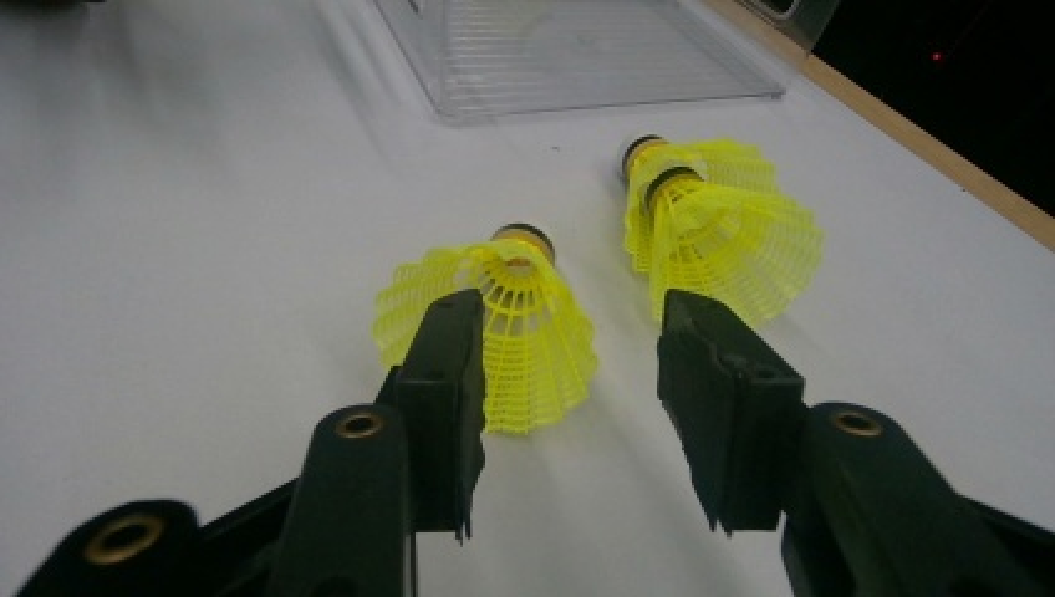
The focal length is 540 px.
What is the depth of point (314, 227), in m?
0.216
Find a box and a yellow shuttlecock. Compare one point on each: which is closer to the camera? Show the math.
Box: at (506, 55), depth ≈ 33.5 cm
Yellow shuttlecock: at (722, 240), depth ≈ 21.4 cm
Comparison: 21.4 < 33.5
Answer: yellow shuttlecock
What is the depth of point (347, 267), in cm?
20.7
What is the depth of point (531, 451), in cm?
17.3
